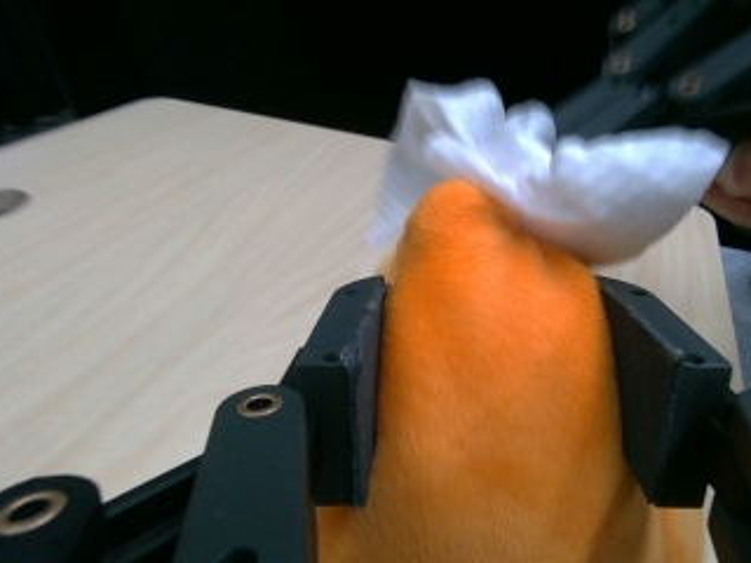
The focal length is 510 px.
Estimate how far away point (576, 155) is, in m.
0.107
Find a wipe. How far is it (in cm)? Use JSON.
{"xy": [599, 193], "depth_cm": 10.6}
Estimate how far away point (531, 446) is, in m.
0.082
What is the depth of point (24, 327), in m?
0.271
